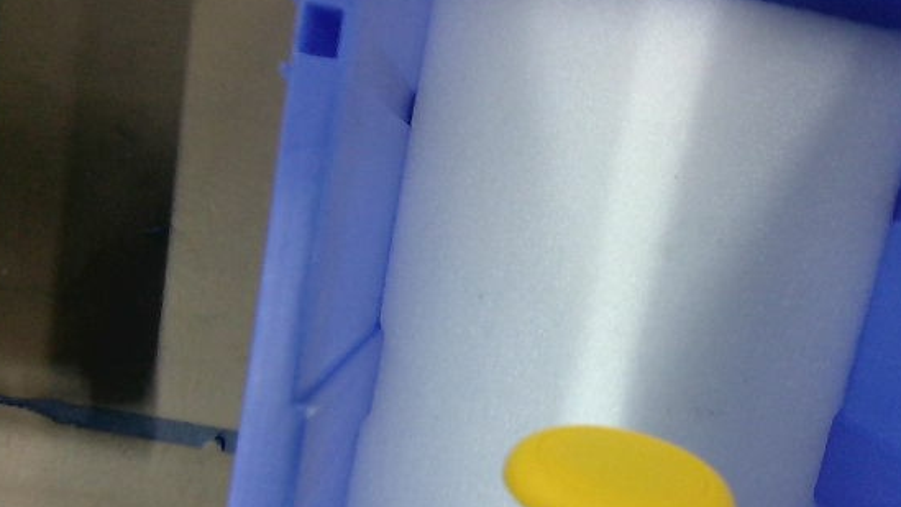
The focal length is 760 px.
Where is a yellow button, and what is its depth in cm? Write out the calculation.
Location: (622, 497)
Edge pixels: (516, 497), (732, 497)
Size in the image = 732 - 516 = 216 px
Physical size: about 3.8 cm
Depth = focal length * physical size / size in the image = 760 * 3.8 / 216 = 13.4 cm
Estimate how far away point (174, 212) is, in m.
0.299
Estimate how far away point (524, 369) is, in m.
0.278
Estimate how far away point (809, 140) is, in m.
0.268
